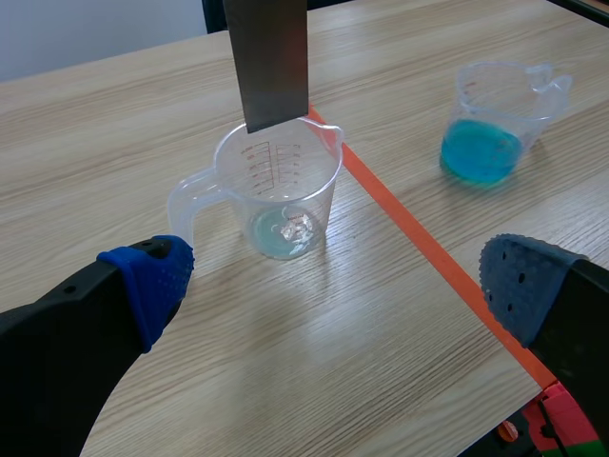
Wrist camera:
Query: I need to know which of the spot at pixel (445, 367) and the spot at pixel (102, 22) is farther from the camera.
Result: spot at pixel (102, 22)
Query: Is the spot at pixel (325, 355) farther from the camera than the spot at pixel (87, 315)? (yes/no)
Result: Yes.
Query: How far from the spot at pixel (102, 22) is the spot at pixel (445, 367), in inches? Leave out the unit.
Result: 41.9
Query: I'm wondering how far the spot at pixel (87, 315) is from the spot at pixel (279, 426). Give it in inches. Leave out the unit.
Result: 7.9
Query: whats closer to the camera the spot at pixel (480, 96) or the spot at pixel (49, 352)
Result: spot at pixel (49, 352)
